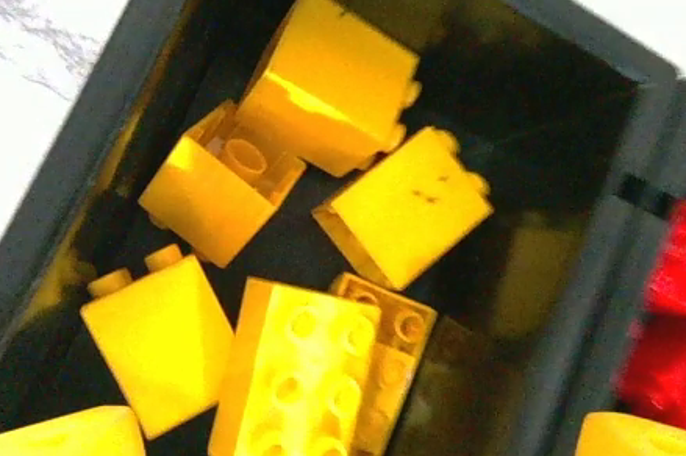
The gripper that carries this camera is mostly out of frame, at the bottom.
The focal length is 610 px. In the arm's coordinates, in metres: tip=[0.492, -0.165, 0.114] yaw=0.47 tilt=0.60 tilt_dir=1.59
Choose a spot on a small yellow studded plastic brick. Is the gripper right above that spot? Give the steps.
Small yellow studded plastic brick: pixel (291, 389)
Going straight down, the gripper lands at: (294, 376)
Error right in the picture: about -0.001 m
Error up in the picture: about -0.004 m
Picture right, in the arm's axes = (cos(yaw), sin(yaw)) = (cos(0.47), sin(0.47)) = (0.892, 0.453)
Picture up, in the arm's axes = (-sin(yaw), cos(yaw)) = (-0.453, 0.892)
Move = error right * picture right + error up * picture up = -0.001 * (0.892, 0.453) + (-0.004) * (-0.453, 0.892) = (0.001, -0.004) m
Target = tip + move = (0.492, -0.165) + (0.001, -0.004) = (0.493, -0.169) m
Length of the move = sqrt(0.001^2 + (-0.004)^2) = 0.004 m
Lined up (within 0.02 m)? 0.004 < 0.02, so yes
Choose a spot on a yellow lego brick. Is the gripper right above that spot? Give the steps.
Yellow lego brick: pixel (403, 216)
Going straight down, the gripper lands at: (294, 376)
Error right in the picture: about 0.036 m
Error up in the picture: about 0.041 m
Picture right, in the arm's axes = (cos(yaw), sin(yaw)) = (cos(0.47), sin(0.47)) = (0.892, 0.453)
Picture up, in the arm's axes = (-sin(yaw), cos(yaw)) = (-0.453, 0.892)
Move = error right * picture right + error up * picture up = 0.036 * (0.892, 0.453) + 0.041 * (-0.453, 0.892) = (0.014, 0.053) m
Target = tip + move = (0.492, -0.165) + (0.014, 0.053) = (0.506, -0.112) m
Length of the move = sqrt(0.014^2 + 0.053^2) = 0.055 m
Lined up (within 0.02 m)? 0.055 >= 0.02, so no
